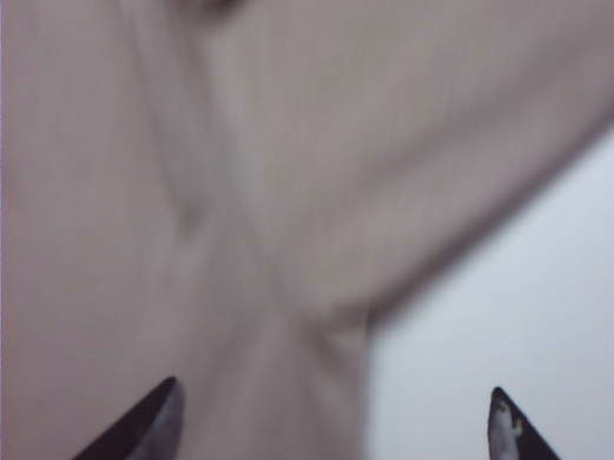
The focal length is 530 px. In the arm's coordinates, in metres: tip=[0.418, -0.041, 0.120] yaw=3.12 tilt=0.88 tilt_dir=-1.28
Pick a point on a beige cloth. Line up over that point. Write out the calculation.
Beige cloth: at (274, 109)
Spot straight below the gripper: (452, 371)
Offset right in the image ≈ -0.067 m
Offset up in the image ≈ 0.096 m
Image right, in the arm's axes = (cos(yaw), sin(yaw)) = (cos(3.12), sin(3.12)) = (-1.000, 0.022)
Image up, in the arm's axes = (-sin(yaw), cos(yaw)) = (-0.022, -1.000)
Move = offset right * image right + offset up * image up = -0.067 * (-1.000, 0.022) + 0.096 * (-0.022, -1.000) = (0.065, -0.097) m
Target = tip + move = (0.418, -0.041) + (0.065, -0.097) = (0.483, -0.138) m
Length of the move = sqrt(0.065^2 + (-0.097)^2) = 0.117 m
Lined up already (within 0.02 m)? 0.117 >= 0.02, so no
